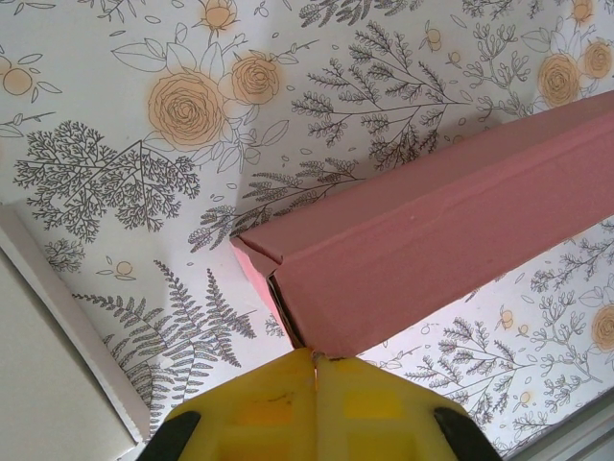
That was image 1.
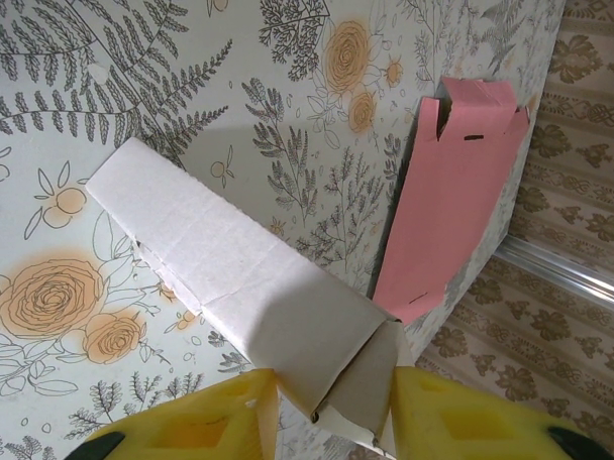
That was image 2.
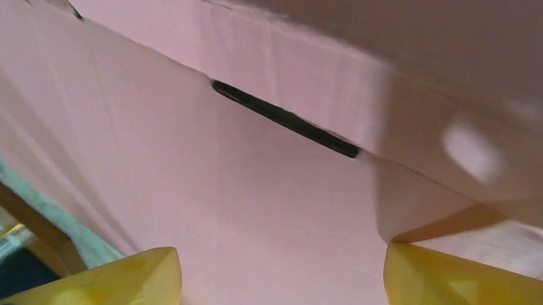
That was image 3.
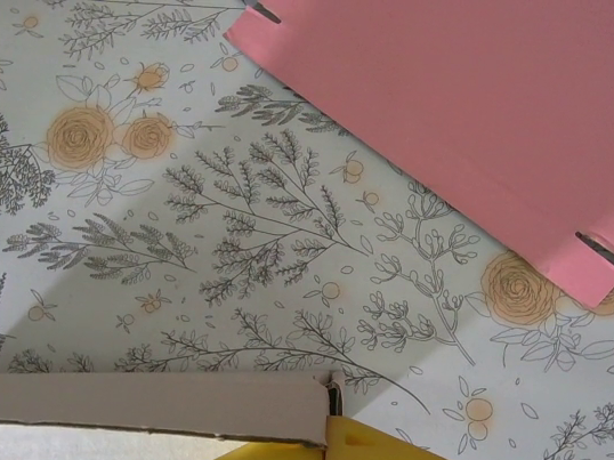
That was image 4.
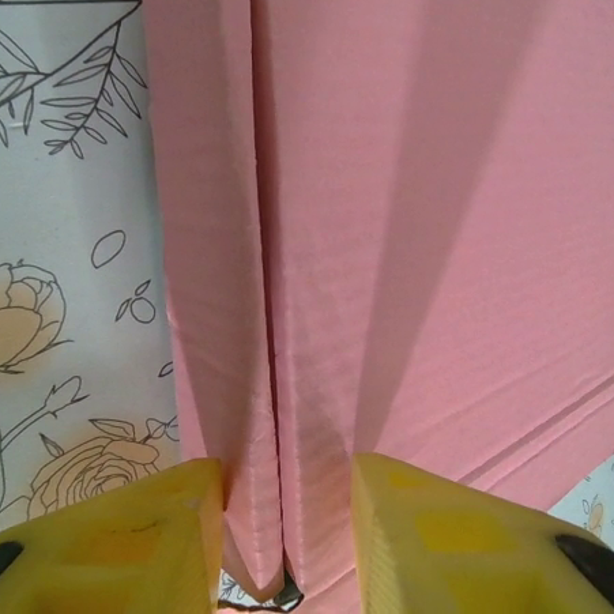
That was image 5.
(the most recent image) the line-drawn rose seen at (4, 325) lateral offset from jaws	Left 5 cm.
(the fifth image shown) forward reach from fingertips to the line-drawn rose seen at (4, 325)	1 cm.
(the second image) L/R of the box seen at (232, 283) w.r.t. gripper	Left.
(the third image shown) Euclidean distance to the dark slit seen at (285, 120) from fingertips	4 cm.
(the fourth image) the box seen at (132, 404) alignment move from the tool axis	Left 4 cm, up 1 cm.
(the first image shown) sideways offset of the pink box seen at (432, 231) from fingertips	Right 3 cm.
